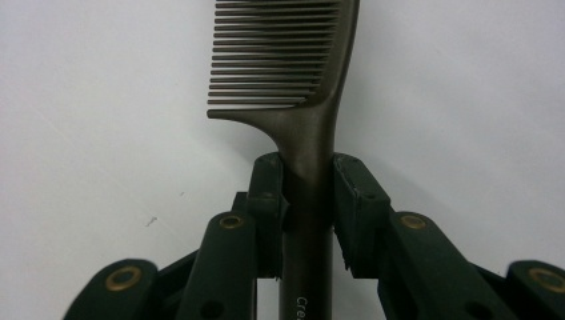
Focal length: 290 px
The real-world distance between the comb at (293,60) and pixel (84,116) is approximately 4.4 inches.
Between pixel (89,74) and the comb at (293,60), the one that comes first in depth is the comb at (293,60).
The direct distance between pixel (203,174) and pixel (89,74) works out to 3.0 inches.
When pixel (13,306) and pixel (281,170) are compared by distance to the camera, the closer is pixel (281,170).
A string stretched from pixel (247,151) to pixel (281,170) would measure 1.8 inches.
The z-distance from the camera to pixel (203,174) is 5.3 inches.
